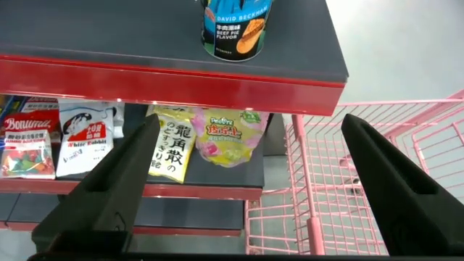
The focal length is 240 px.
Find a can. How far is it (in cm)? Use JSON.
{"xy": [234, 17], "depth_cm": 19.7}
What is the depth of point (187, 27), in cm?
25.7
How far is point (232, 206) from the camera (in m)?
0.952
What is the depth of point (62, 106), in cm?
60.7
